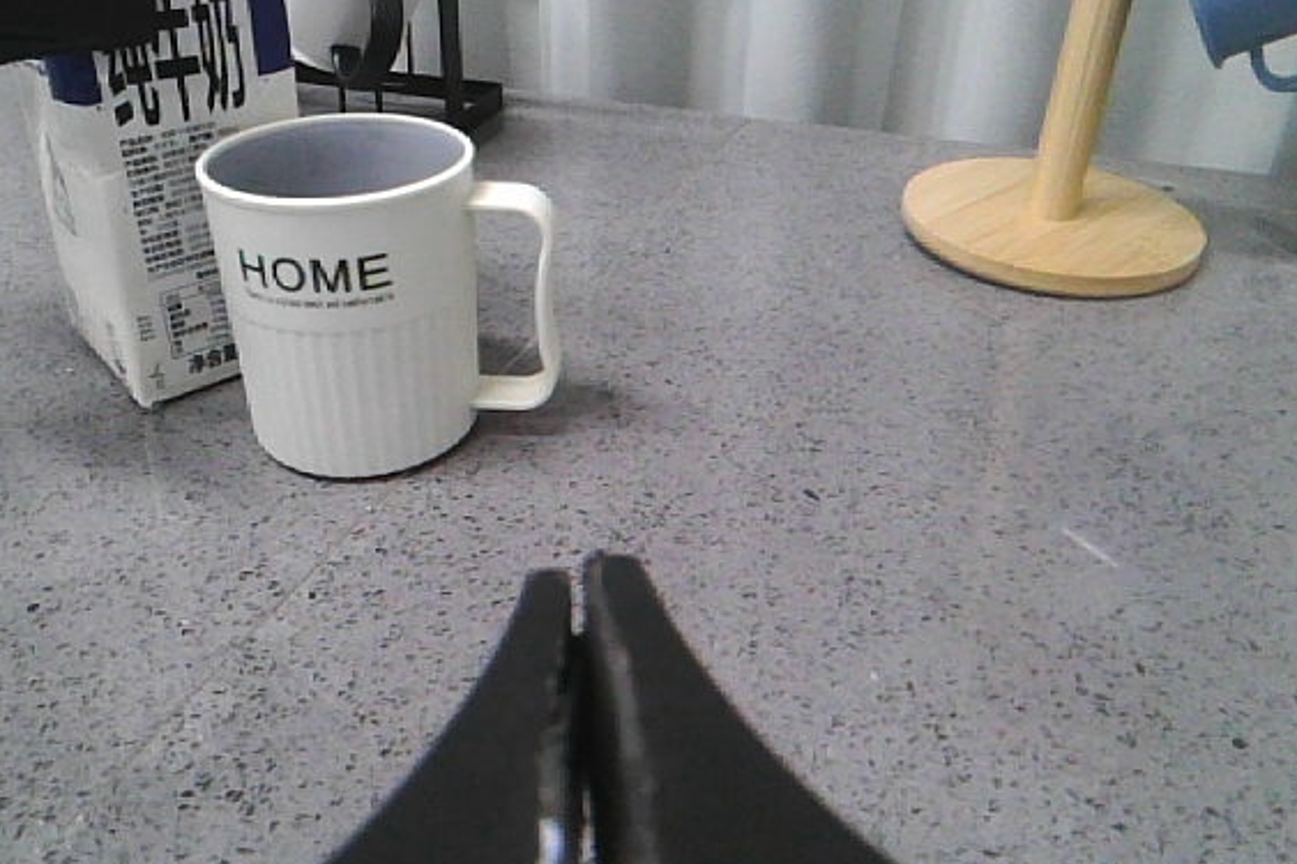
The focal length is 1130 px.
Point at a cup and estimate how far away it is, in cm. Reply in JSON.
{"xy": [353, 305], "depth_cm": 32.8}
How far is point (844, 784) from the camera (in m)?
0.26
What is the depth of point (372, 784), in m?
0.26
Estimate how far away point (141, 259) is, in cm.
37.3
